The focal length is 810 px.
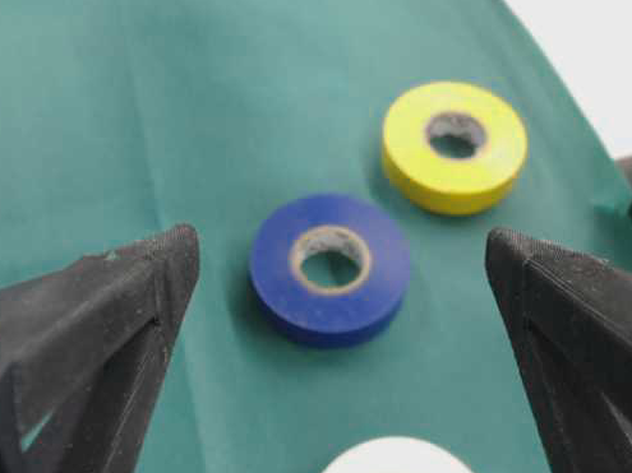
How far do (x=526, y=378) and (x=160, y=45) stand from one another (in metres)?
0.389

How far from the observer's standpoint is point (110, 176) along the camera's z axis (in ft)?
1.412

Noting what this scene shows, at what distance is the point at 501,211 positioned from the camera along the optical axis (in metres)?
0.427

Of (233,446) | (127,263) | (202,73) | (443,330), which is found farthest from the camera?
(202,73)

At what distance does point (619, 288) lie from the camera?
117 millimetres

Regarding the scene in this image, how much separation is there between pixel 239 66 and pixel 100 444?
372 mm

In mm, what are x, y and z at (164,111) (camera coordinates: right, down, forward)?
(-85, -70, 456)

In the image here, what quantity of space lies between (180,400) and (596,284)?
10.80 inches

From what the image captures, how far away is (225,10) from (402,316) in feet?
0.761

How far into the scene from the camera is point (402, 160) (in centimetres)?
42.0

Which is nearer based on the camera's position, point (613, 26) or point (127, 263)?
point (127, 263)

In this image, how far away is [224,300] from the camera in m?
0.393

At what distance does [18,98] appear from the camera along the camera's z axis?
17.97 inches

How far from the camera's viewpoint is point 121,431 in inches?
5.18

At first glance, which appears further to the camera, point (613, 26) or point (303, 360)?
point (613, 26)

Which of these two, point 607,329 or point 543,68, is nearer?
point 607,329

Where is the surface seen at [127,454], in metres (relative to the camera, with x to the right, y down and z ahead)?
(-0.031, 0.035, 0.133)

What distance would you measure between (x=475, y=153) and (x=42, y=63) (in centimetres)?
25.4

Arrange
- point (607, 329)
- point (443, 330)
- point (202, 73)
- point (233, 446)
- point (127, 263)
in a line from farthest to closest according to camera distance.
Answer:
point (202, 73) > point (443, 330) > point (233, 446) > point (127, 263) > point (607, 329)

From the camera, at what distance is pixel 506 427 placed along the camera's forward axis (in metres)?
0.363

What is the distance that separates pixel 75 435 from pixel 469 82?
39.0cm

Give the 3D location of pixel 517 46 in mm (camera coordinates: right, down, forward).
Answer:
(124, -117, 495)

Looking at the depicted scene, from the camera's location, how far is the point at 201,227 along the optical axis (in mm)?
415
